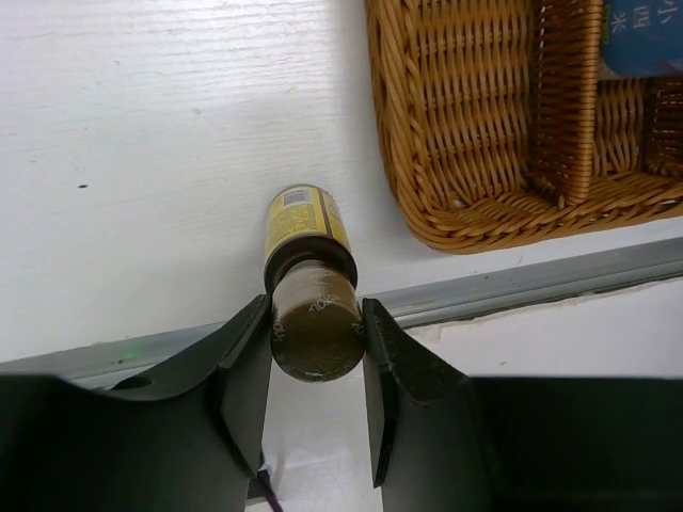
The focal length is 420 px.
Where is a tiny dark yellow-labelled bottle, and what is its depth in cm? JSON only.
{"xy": [312, 274], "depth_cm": 14.1}
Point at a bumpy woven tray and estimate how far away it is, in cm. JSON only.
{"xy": [510, 149], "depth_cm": 26.7}
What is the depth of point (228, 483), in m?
0.087
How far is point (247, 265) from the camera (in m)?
0.270
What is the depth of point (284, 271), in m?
0.159
